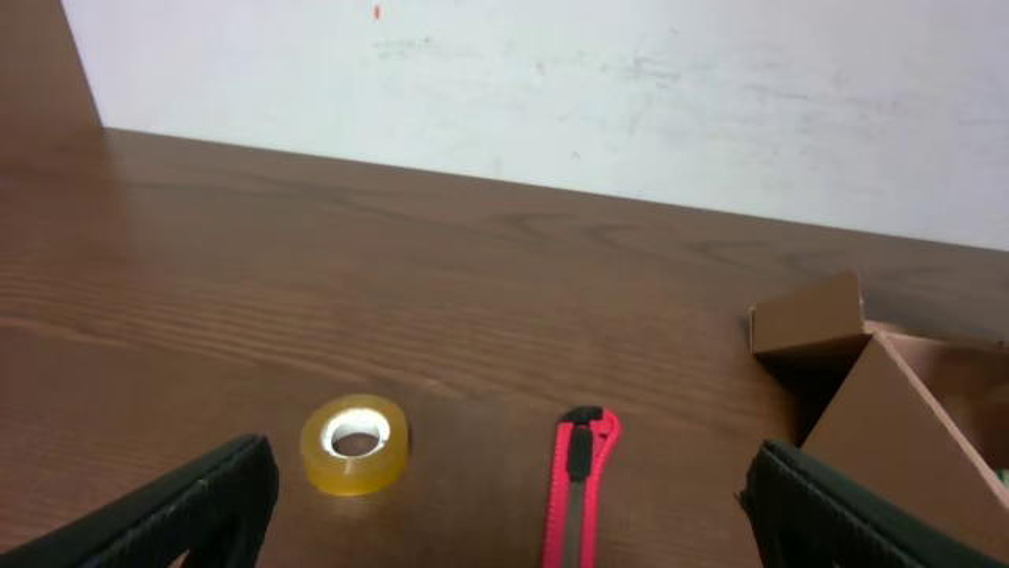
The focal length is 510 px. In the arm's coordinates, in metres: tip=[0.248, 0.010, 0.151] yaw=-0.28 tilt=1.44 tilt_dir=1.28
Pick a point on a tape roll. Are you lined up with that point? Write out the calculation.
Tape roll: at (358, 412)
Spot straight below the gripper: below the picture
Offset right in the picture ≈ -0.068 m
Offset up in the picture ≈ 0.140 m
Picture right, in the arm's axes = (cos(yaw), sin(yaw)) = (cos(-0.28), sin(-0.28)) = (0.961, -0.276)
Picture up, in the arm's axes = (-sin(yaw), cos(yaw)) = (0.276, 0.961)
Move = offset right * picture right + offset up * picture up = -0.068 * (0.961, -0.276) + 0.140 * (0.276, 0.961) = (-0.027, 0.153) m
Goal = tip + move = (0.248, 0.010) + (-0.027, 0.153) = (0.221, 0.163) m
Distance to move = sqrt((-0.027)^2 + 0.153^2) = 0.155 m
Lined up (within 0.02 m)? 0.155 >= 0.02, so no
